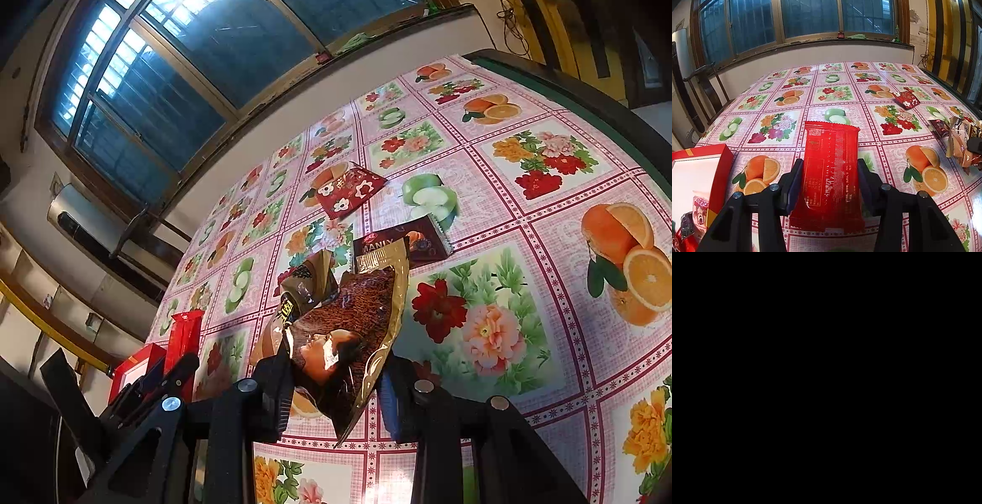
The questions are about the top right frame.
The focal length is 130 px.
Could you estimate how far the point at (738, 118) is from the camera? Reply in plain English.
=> It's about 11.1 inches away.
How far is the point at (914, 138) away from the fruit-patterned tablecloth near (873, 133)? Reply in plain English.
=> Roughly 2.9 inches.
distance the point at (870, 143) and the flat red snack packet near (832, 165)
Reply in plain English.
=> Estimated: 3.8 inches.
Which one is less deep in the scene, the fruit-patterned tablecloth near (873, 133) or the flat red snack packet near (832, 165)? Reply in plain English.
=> That's the flat red snack packet.
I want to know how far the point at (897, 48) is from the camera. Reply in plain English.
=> Around 40.2 inches.
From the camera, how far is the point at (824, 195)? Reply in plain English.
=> It's roughly 3.9 inches from the lens.
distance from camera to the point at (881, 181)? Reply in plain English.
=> Roughly 3.2 inches.
